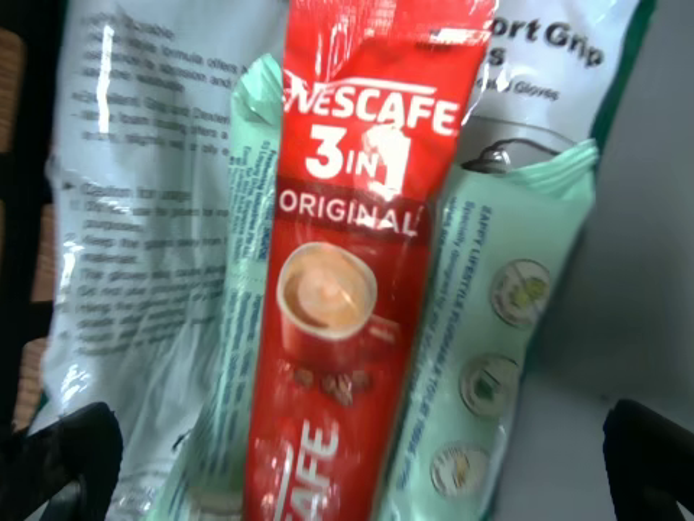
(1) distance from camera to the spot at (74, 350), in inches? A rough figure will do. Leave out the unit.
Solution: 4
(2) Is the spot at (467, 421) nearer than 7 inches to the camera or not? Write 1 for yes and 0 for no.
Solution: 1
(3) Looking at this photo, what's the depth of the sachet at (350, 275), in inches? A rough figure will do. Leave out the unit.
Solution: 3
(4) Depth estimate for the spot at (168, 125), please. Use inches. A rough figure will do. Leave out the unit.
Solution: 4
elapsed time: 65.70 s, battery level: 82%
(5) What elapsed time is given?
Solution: 65.70 s
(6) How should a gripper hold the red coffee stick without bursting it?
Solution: Gently, with light pressure
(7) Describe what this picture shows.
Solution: A red Nescafe 3 in 1 Original stick lies on top of pale green packets and a silvery printed plastic package, with dark gripper tips at the lower left and right edges.
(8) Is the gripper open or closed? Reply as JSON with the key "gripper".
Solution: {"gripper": "open"}
